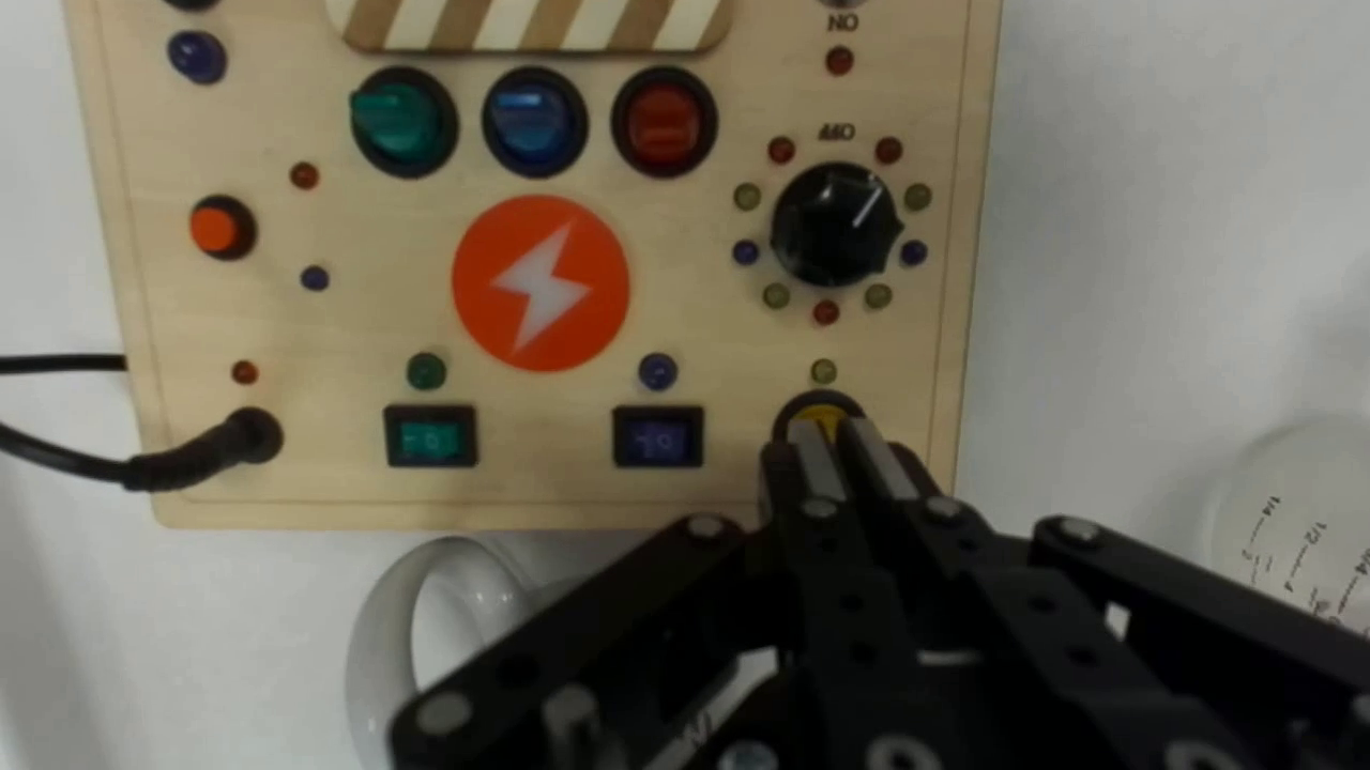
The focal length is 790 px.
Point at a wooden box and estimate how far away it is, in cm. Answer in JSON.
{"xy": [544, 442], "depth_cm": 18.8}
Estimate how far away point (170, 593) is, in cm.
22.9
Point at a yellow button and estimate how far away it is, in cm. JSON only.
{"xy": [821, 414], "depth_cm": 18.0}
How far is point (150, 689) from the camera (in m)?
0.237
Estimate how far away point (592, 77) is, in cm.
16.7
